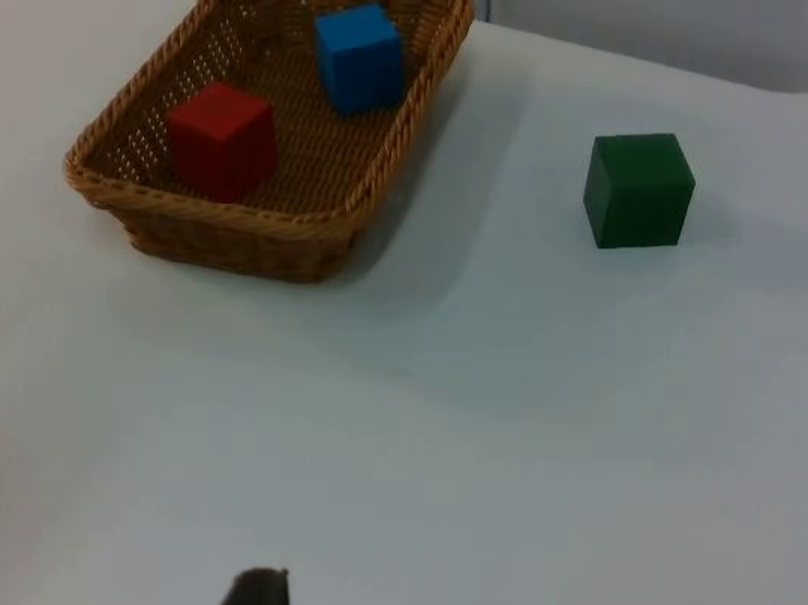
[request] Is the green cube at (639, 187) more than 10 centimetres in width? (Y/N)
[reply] N
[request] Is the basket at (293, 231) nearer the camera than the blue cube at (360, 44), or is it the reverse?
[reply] the basket
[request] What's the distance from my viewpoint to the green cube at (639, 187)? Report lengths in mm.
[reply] about 533 millimetres
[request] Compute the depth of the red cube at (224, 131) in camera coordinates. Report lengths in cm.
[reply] about 56.6 centimetres
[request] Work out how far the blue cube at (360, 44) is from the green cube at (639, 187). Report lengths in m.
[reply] about 0.216 metres
